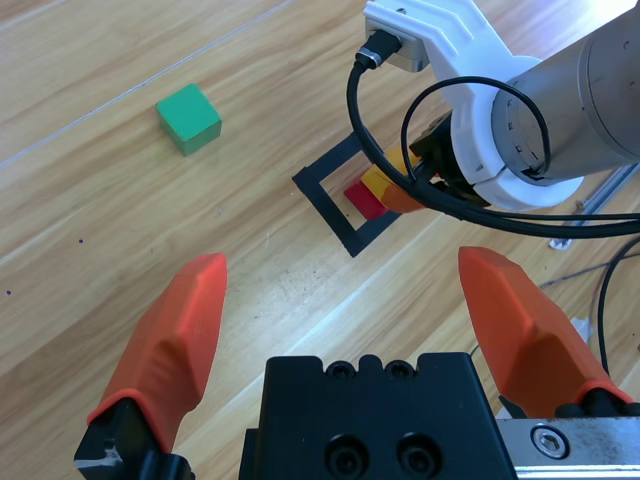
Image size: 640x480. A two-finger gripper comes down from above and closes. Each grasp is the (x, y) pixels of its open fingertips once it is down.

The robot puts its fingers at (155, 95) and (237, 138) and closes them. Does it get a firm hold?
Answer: Yes

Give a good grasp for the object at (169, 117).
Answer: [[160, 144], [217, 108]]

